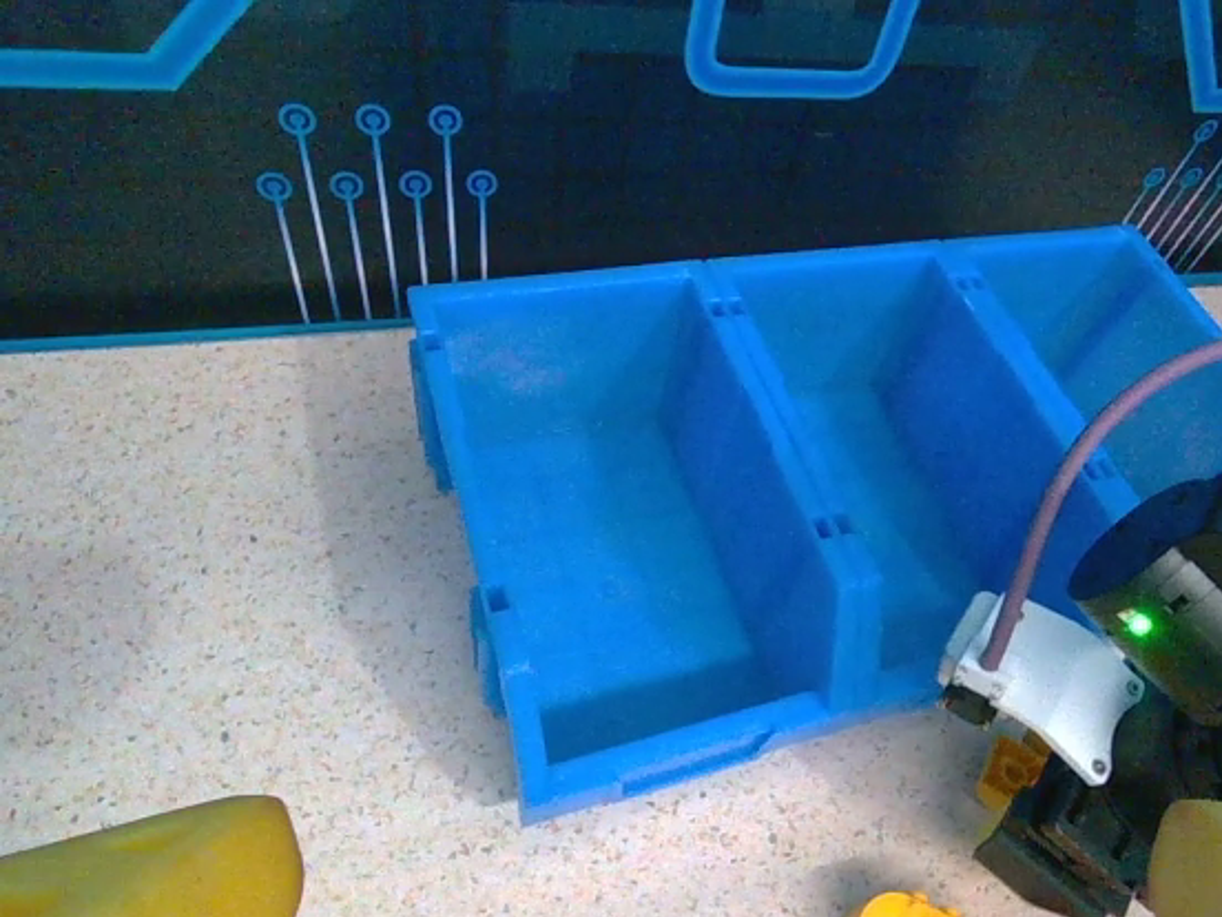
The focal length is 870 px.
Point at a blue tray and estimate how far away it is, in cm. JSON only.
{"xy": [744, 477], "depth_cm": 43.1}
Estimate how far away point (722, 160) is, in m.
0.530
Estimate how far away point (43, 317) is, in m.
0.486
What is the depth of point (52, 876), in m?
0.072
